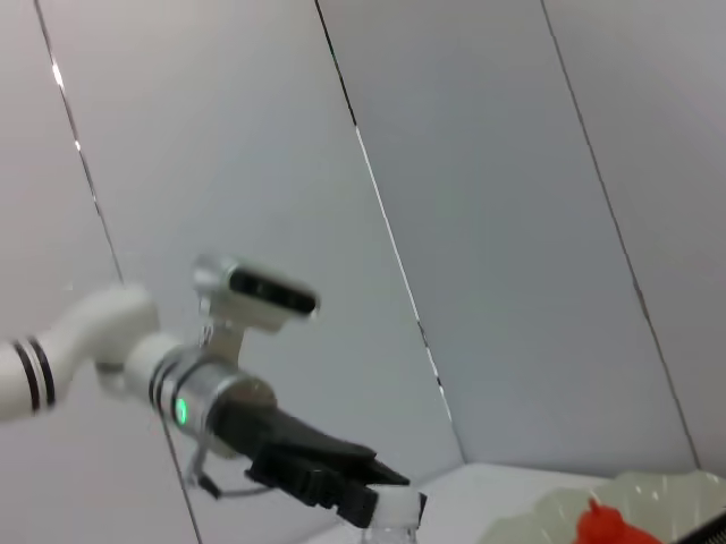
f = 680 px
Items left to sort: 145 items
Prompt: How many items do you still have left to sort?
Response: I still have 145 items left to sort.

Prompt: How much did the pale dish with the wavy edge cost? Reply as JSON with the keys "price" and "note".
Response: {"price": null, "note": "I can't tell the price from the photo."}

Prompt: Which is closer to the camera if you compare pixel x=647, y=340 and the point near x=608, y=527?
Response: point near x=608, y=527

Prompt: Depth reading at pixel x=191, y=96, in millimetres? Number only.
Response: 984

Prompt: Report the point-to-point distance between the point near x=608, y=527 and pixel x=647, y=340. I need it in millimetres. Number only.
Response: 296

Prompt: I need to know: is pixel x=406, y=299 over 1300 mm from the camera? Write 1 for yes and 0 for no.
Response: 0

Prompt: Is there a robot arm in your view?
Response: Yes, a white robot arm with a black gripper comes in from the left.

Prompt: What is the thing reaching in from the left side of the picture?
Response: A white robot arm

